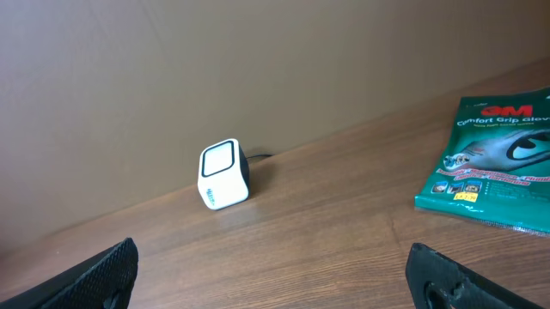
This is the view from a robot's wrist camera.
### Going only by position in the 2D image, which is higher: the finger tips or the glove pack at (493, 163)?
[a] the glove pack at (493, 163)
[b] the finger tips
[a]

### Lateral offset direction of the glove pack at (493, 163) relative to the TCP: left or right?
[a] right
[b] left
[a]

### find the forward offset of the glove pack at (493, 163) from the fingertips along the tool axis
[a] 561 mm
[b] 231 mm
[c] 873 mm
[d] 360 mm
[b]

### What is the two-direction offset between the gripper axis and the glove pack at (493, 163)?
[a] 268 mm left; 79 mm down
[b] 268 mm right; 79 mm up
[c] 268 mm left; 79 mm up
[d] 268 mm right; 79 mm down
[d]

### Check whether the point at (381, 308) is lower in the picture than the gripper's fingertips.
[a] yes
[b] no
[a]

